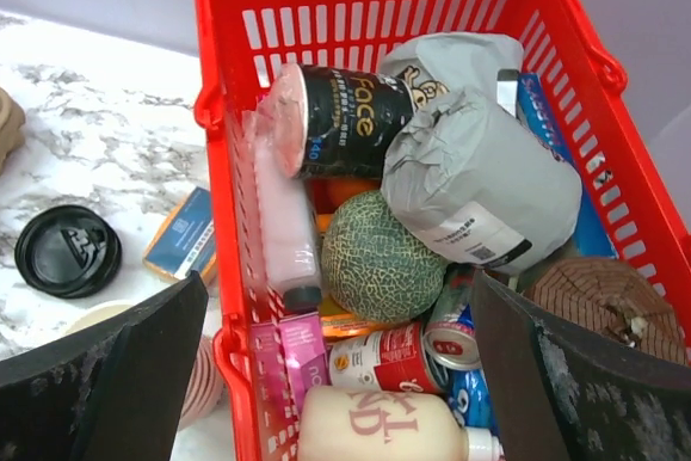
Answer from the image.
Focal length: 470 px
the black lid located at (67, 249) measured width:
0.101 metres
the black lid located at (67, 249) depth:
0.481 metres
